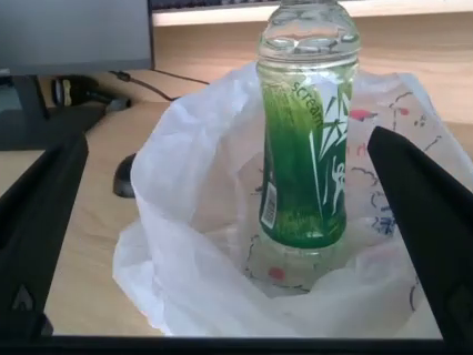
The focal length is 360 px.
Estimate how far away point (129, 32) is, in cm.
54.9
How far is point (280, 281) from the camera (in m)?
0.27
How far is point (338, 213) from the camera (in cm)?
26.6
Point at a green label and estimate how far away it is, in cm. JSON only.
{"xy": [305, 155], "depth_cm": 24.3}
